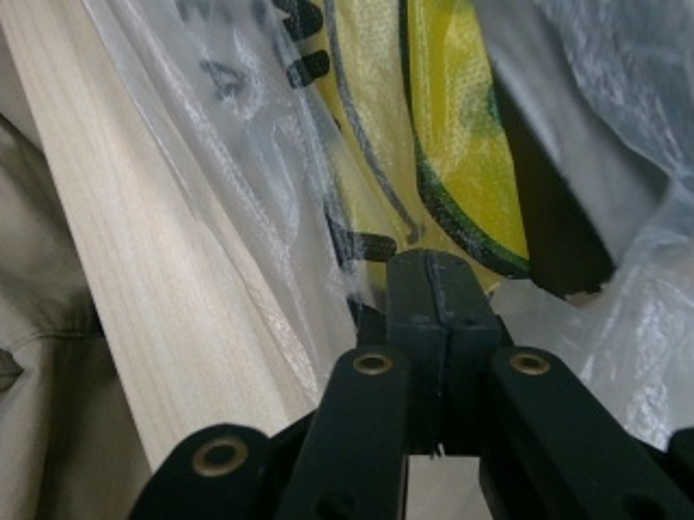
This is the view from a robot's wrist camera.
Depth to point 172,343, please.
Maybe 15.2 centimetres.
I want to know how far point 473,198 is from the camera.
Looks like 10.8 centimetres.
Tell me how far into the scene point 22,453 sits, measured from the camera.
I'd estimate 15.6 centimetres.
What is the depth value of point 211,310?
About 15.3 centimetres from the camera.
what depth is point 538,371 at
Looks like 6.7 centimetres.
